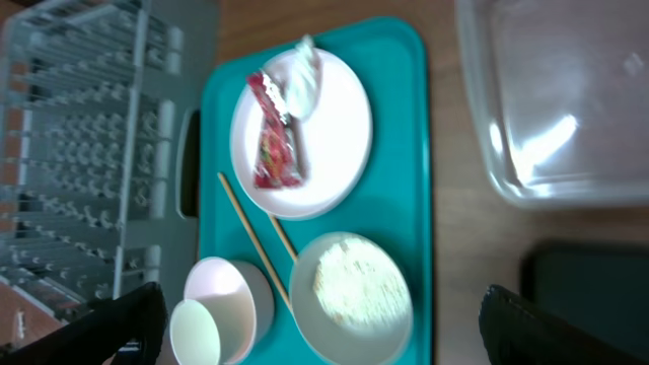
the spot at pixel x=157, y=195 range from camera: 42.2 cm
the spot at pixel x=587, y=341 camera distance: 6.1 cm
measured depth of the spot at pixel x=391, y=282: 30.4 cm
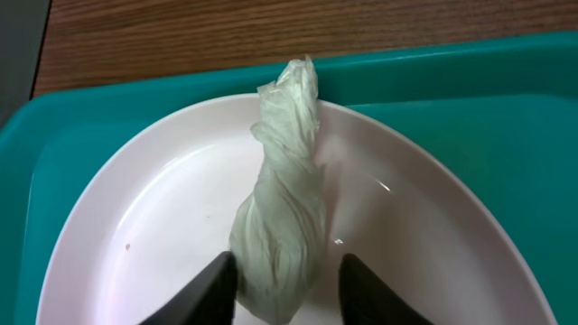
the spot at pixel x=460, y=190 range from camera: 8.7 cm
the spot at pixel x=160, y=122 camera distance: 12.0 cm
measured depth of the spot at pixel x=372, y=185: 10.9 cm
